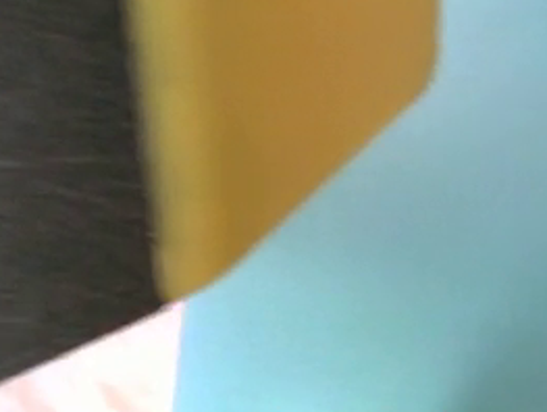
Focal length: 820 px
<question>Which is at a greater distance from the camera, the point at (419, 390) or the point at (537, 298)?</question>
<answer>The point at (419, 390).</answer>
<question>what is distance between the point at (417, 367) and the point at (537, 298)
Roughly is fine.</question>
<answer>3 cm.</answer>
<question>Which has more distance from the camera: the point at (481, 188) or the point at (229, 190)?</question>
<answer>The point at (481, 188).</answer>
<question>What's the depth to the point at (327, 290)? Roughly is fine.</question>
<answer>14 cm.</answer>
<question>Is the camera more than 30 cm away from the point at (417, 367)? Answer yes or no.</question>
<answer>No.</answer>
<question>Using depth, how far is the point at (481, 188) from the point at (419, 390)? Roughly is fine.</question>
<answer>4 cm.</answer>
